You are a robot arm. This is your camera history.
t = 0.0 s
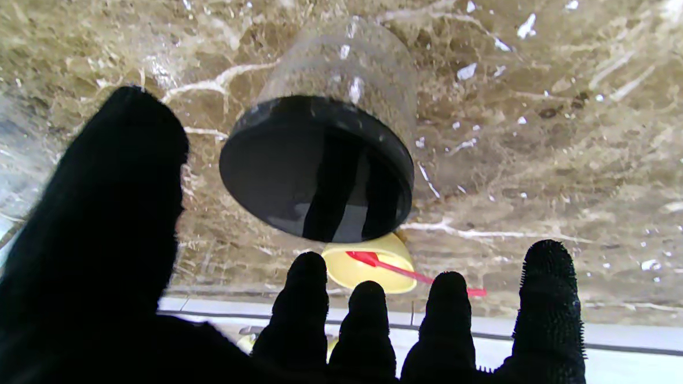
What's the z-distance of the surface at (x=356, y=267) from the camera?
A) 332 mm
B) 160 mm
A)

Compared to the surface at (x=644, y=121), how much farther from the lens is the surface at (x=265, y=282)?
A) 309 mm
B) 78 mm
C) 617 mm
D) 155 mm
A)

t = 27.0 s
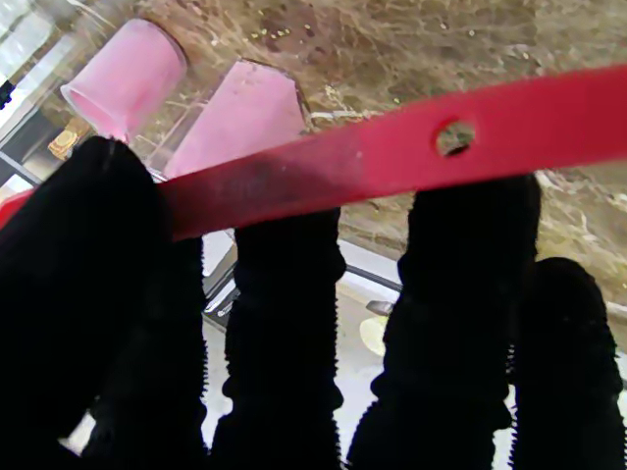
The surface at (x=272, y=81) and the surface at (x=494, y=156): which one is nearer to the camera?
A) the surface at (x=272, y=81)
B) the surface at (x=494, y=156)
B)

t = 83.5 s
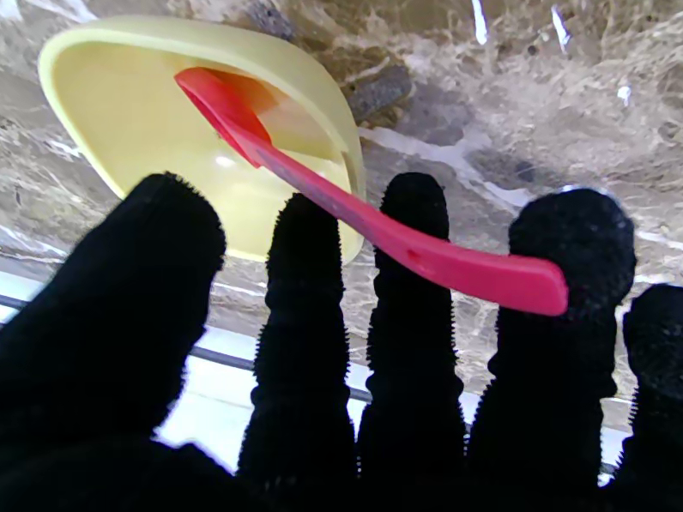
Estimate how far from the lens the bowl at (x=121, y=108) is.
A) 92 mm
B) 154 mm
B)

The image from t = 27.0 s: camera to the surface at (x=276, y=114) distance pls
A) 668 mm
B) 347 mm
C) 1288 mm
B)

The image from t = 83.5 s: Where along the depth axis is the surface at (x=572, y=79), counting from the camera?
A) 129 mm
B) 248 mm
A)

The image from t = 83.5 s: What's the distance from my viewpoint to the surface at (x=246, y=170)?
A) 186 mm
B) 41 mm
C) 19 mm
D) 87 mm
A)

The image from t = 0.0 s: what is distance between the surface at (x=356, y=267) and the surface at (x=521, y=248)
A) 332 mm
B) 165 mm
B)

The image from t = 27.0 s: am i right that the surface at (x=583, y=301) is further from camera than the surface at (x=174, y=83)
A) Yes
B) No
B)

